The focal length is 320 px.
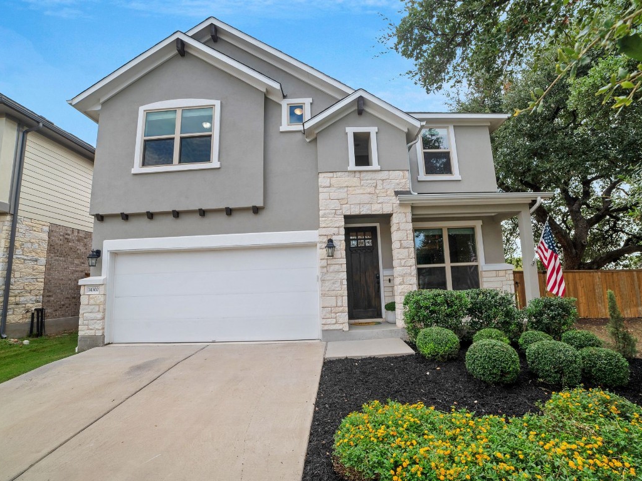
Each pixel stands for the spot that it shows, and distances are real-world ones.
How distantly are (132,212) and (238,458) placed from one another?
6070 mm

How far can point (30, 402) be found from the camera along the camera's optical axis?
414 centimetres

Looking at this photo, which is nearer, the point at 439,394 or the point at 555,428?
the point at 555,428

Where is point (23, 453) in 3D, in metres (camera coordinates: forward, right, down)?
(3.01, -2.80, 2.01)

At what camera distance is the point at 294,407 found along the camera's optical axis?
362cm

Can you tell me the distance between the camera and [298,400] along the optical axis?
3.80m

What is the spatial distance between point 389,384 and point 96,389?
13.3 ft

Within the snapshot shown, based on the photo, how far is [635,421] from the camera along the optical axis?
2.60 metres

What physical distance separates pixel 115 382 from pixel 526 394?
216 inches

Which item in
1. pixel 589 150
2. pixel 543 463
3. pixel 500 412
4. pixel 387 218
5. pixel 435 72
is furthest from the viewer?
pixel 589 150

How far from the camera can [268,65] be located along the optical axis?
8246mm

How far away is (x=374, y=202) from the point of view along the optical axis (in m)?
6.82

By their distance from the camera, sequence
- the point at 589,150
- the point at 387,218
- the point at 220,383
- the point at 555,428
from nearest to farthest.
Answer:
1. the point at 555,428
2. the point at 220,383
3. the point at 387,218
4. the point at 589,150

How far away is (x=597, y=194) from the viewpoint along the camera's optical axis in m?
12.0

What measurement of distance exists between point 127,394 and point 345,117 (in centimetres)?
641

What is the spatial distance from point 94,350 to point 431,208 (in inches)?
301

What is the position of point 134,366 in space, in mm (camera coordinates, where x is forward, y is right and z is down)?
(5364, -3144, 2122)

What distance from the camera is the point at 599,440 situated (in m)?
2.24

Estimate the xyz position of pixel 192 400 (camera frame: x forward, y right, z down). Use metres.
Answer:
(3.98, -1.61, 2.01)

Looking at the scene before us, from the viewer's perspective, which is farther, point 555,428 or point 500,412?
point 500,412

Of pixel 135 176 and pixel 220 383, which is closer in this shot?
pixel 220 383

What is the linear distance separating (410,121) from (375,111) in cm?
81

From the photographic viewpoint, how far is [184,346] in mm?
6638
